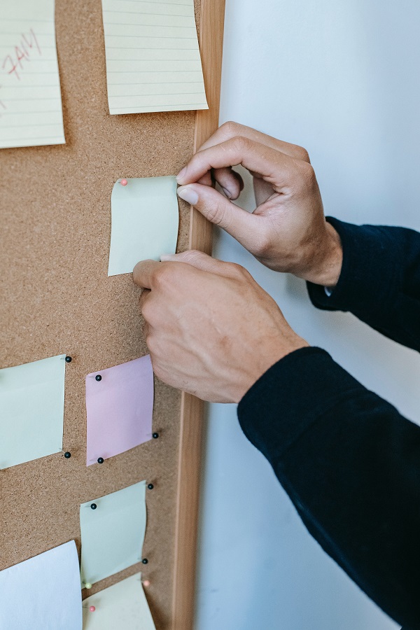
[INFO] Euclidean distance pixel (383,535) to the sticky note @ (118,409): 9.4in
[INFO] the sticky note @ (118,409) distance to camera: 25.3in
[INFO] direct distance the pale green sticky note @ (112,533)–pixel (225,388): 7.4in
